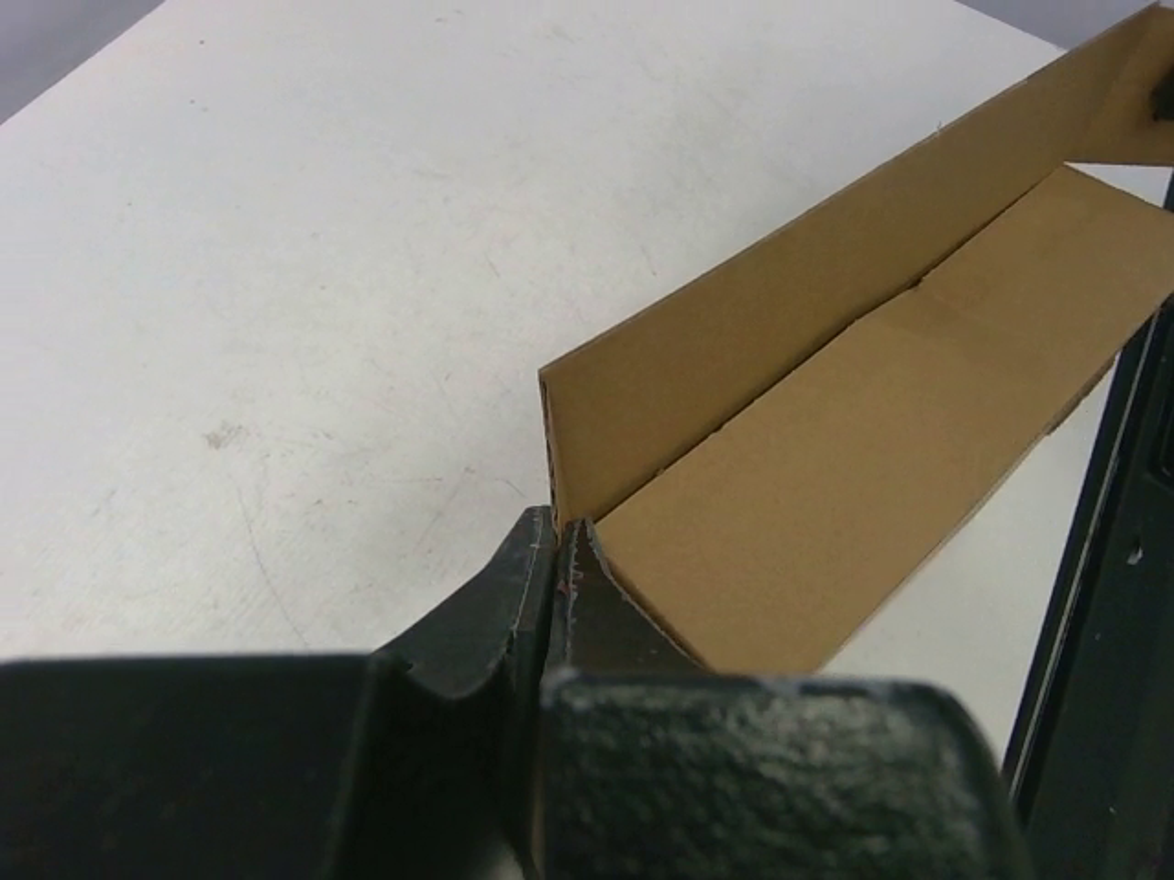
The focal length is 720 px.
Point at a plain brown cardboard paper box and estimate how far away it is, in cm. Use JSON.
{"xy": [776, 439], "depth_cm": 19.4}
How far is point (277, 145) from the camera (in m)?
0.467
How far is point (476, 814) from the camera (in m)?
0.060
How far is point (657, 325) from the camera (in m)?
0.151
